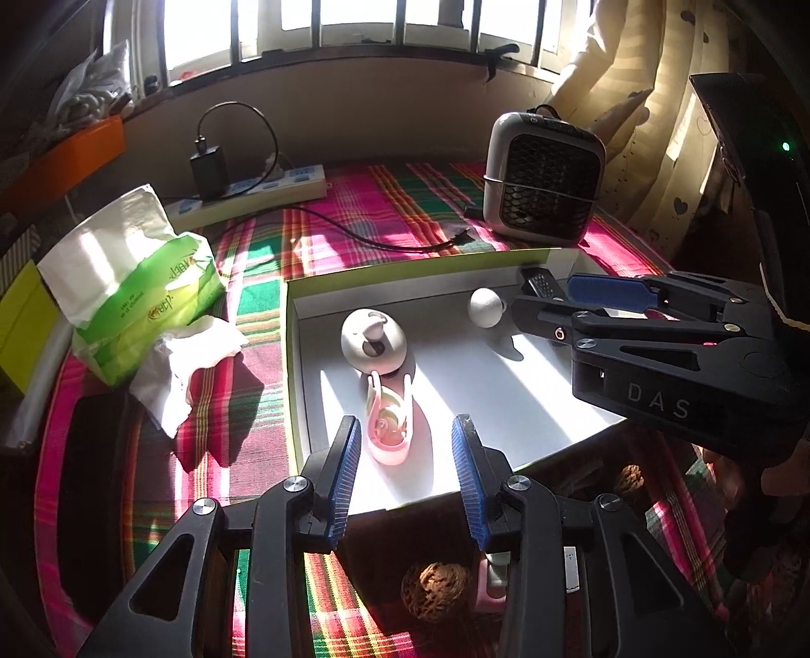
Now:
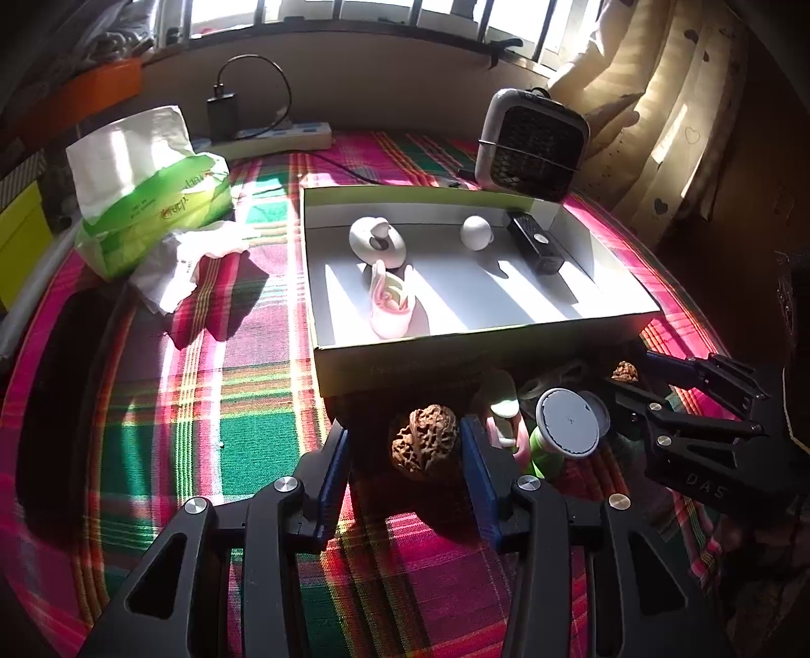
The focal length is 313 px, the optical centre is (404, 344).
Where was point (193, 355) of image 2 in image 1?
[200, 480]
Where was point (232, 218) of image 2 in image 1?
[223, 309]
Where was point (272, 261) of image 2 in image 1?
[266, 367]
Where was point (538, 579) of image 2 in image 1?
on the gripper
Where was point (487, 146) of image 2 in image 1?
[493, 184]
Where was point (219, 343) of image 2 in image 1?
[223, 469]
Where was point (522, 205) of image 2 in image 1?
[537, 258]
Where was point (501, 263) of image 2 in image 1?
[516, 339]
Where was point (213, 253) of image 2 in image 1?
[204, 366]
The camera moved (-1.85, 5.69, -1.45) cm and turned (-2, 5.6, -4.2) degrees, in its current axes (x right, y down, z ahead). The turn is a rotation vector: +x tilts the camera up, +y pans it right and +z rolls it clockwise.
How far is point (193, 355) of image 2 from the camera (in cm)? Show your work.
Match in image 1: (200, 480)
Lens distortion: too large to triangulate
Depth by eye ≈ 14.0 cm
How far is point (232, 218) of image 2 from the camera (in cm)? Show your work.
Match in image 1: (223, 309)
Lens distortion: too large to triangulate
Depth by eye ≈ 22.0 cm
